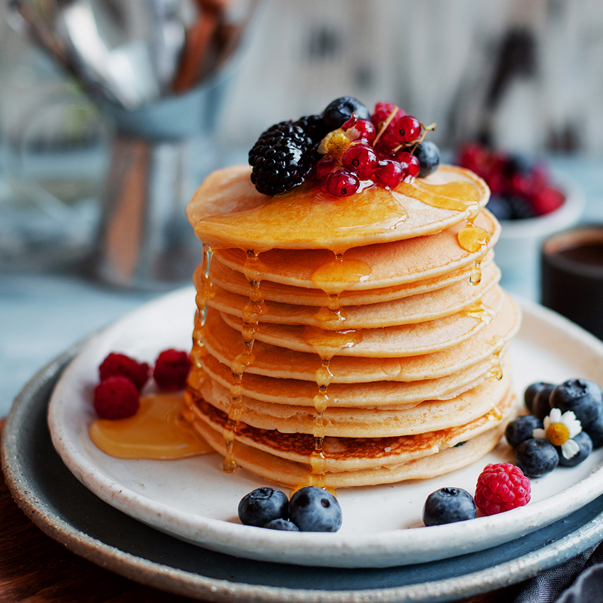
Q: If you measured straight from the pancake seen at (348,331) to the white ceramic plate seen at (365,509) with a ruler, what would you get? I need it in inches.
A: 2.4in
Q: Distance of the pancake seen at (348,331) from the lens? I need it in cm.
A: 38.2cm
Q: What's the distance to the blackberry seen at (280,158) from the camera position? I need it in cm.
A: 38.5cm
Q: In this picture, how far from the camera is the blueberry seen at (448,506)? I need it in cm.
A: 36.8cm
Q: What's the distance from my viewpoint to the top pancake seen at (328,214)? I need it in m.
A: 0.381m
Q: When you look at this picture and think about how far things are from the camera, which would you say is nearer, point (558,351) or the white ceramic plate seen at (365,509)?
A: the white ceramic plate seen at (365,509)
